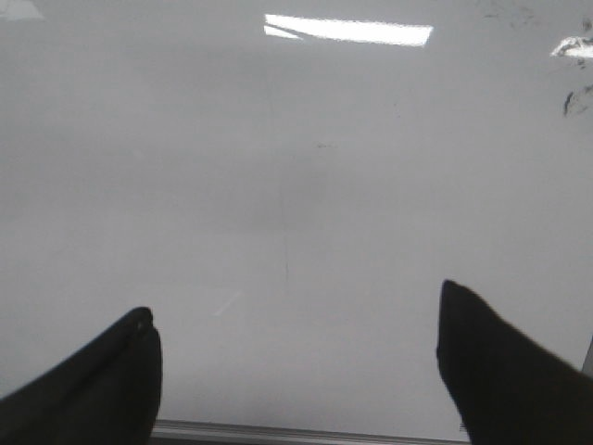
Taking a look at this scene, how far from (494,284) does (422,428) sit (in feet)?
0.472

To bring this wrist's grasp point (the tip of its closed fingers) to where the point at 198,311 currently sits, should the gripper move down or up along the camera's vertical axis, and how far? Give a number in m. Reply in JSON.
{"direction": "down", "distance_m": 0.045}

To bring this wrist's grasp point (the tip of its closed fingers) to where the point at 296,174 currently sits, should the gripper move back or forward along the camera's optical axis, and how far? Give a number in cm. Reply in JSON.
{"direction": "forward", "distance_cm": 20.0}

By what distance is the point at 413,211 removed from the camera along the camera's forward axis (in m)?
0.323

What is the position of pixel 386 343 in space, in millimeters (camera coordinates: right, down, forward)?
(73, 104, 361)

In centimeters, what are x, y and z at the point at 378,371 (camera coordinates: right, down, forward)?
(6.8, 12.9, 37.0)

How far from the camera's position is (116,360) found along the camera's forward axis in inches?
3.50

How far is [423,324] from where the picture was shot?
35.4cm

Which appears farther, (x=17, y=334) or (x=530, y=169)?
(x=17, y=334)

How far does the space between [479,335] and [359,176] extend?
22.8 cm

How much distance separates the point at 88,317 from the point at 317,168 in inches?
8.48

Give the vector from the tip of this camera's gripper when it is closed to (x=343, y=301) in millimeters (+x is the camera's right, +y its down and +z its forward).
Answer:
(35, 37, 233)

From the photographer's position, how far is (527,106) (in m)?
0.296

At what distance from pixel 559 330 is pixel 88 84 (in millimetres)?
382

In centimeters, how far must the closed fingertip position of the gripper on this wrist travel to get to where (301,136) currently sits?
20.8

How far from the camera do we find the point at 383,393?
37.8 centimetres

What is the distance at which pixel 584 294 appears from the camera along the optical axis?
1.119ft

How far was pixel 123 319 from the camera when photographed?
0.345 ft

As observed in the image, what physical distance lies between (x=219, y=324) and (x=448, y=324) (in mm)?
276

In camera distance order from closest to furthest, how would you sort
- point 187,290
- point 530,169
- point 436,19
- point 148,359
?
point 148,359, point 436,19, point 530,169, point 187,290

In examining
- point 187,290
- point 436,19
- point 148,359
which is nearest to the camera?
point 148,359

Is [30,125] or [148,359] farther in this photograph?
[30,125]

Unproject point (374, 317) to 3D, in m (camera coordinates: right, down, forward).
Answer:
(0.063, 0.082, 0.353)

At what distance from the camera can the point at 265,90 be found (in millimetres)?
297

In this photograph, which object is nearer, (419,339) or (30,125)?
(30,125)

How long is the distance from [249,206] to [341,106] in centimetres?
9.4

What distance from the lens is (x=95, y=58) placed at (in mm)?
294
